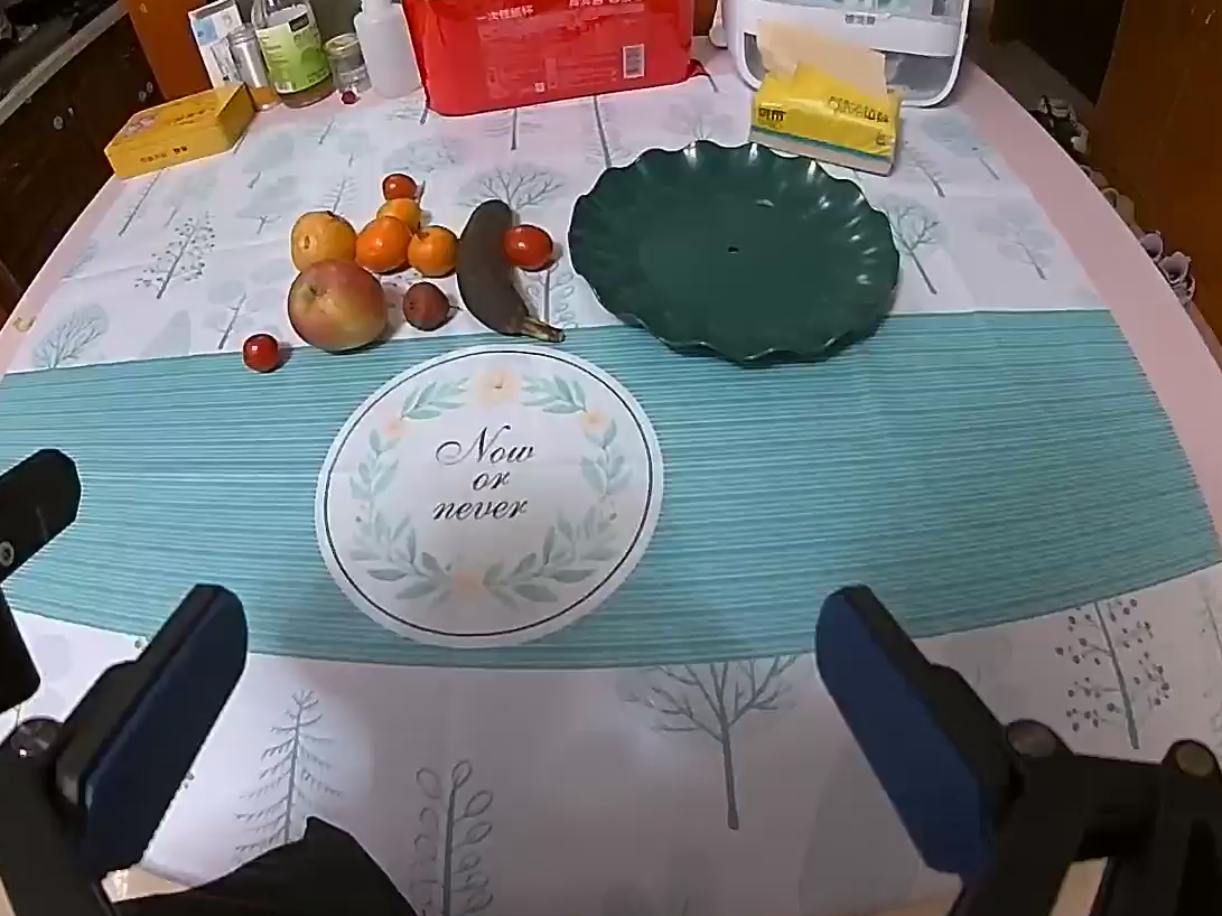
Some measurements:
(1) Relative to the red apple at (336,305), is the camera's pointing error a rightward one?
a. no
b. yes
Solution: b
(2) Which edge of the photo, left or right, is the red apple at (336,305) nearer to?
a. left
b. right
Solution: a
(3) Would the test x < width / 2 evaluate to true for the yellow pear at (323,240)?
a. no
b. yes
Solution: b
